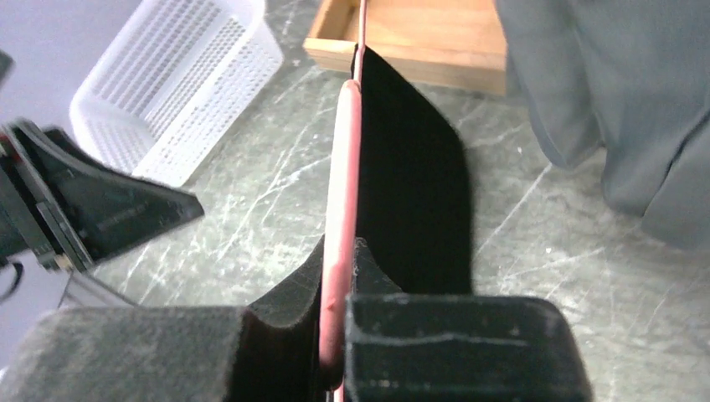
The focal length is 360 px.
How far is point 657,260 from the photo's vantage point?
1.031ft

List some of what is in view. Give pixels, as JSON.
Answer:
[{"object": "pink hanger", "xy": [343, 167]}]

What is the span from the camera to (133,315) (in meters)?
0.033

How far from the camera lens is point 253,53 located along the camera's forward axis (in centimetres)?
48.6

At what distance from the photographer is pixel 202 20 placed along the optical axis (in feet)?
2.076

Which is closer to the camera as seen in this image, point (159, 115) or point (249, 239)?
point (249, 239)

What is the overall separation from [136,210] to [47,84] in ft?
1.670

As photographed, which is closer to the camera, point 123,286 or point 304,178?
point 304,178

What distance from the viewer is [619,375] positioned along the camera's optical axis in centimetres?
30.7

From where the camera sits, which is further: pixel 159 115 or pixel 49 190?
pixel 159 115

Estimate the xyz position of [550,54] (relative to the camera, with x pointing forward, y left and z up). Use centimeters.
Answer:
(14.9, -7.8, 6.0)

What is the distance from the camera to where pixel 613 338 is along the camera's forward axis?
0.314 metres

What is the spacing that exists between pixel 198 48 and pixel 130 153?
22.4cm

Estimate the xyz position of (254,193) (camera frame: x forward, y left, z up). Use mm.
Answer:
(526, 154, 8)

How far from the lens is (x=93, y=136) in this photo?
577 millimetres

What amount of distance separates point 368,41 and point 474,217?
0.282 metres

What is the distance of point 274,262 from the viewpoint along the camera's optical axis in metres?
0.484

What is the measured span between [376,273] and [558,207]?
320 mm
